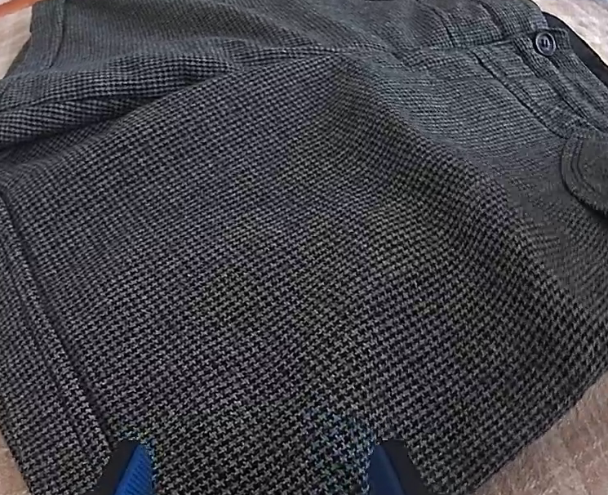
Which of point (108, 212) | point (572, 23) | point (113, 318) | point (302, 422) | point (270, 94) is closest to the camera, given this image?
point (302, 422)

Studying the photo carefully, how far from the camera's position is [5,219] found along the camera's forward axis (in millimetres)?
193

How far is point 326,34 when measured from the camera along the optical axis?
27.5 centimetres

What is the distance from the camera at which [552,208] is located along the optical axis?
19.0cm

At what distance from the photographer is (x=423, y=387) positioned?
13.7cm

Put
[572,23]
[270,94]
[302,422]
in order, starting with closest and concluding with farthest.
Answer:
[302,422]
[270,94]
[572,23]

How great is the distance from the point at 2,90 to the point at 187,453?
0.714 ft

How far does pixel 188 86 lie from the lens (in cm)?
23.1

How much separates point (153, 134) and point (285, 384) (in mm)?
132

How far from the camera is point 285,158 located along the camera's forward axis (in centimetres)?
21.8

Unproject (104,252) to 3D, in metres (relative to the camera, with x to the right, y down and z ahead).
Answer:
(-0.078, 0.001, 0.188)

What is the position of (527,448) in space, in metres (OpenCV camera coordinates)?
(0.077, 0.065, 0.149)

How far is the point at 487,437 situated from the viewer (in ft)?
0.415

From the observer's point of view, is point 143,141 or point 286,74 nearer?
point 143,141

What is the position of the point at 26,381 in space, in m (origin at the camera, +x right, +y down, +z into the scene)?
(-0.098, 0.045, 0.154)

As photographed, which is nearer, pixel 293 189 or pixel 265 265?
pixel 265 265

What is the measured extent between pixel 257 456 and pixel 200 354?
0.131ft

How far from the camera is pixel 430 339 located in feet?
0.482

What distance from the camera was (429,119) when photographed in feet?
0.720

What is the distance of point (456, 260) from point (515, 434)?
0.199ft

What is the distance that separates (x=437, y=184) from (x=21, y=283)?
165 mm

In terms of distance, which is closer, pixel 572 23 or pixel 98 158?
pixel 98 158

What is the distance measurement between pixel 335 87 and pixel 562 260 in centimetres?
13.4
